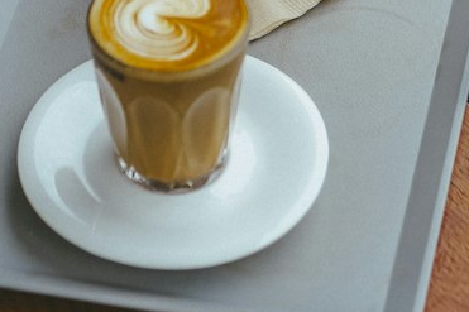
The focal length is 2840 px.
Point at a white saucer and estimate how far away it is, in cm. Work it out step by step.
Location: (175, 219)
Opposite edges: (23, 181), (322, 169)
Apparent size = √((322 - 23)² + (181 - 169)²) = 299 px
Real size ≈ 10.5 cm
Depth = focal length · real size / apparent size = 2840 · 10.5 / 299 = 99.7 cm
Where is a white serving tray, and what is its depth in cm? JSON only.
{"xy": [326, 51], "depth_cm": 106.0}
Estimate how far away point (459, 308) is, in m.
0.97
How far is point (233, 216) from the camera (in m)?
0.98
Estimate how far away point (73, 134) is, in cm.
101.3
